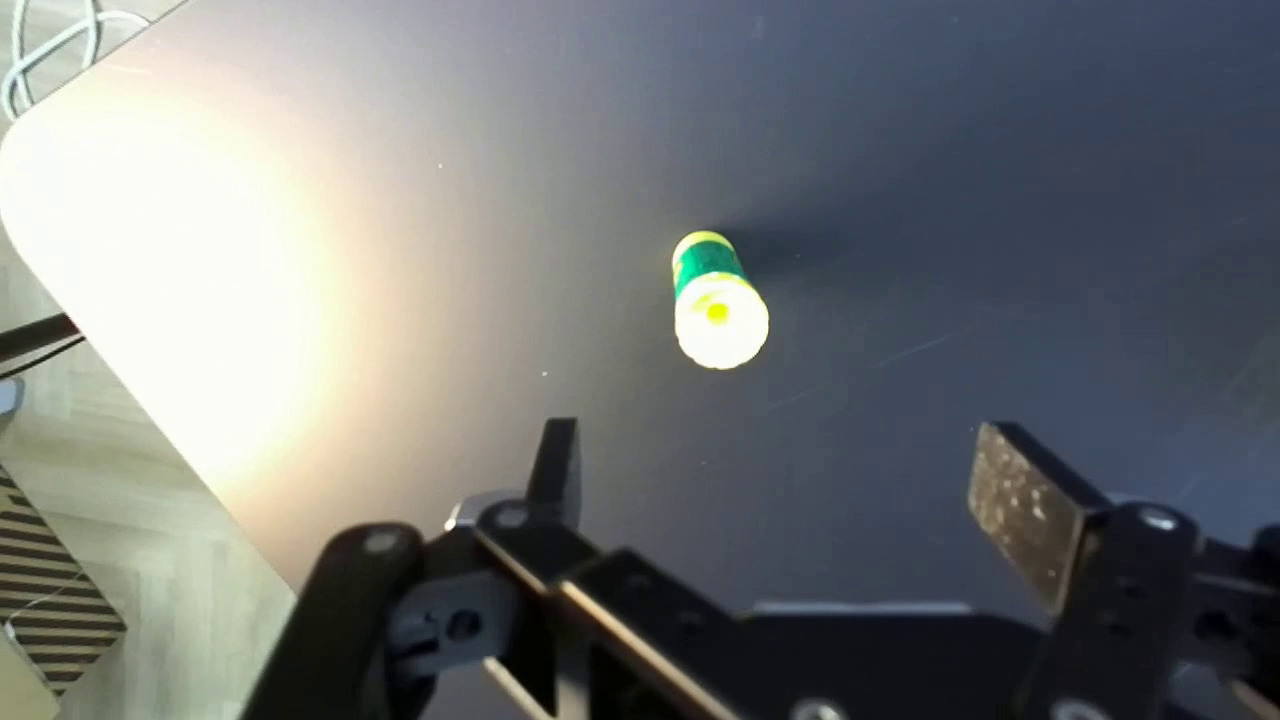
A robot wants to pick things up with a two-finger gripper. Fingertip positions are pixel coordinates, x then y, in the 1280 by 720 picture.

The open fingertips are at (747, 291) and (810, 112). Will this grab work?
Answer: No

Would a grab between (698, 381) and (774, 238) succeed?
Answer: Yes

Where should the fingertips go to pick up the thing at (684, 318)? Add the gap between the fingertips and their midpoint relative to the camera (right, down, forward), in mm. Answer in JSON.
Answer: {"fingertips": [[650, 322], [783, 282]], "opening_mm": 52, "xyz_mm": [27, -23, 276]}

